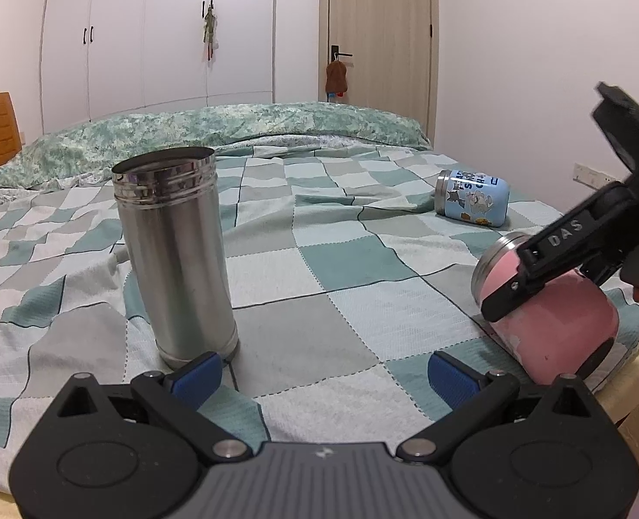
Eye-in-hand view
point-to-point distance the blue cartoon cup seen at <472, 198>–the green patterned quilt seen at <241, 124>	765 mm
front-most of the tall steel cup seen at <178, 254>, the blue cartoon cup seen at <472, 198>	The tall steel cup
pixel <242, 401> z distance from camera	180 mm
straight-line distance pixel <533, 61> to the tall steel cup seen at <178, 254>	2011 mm
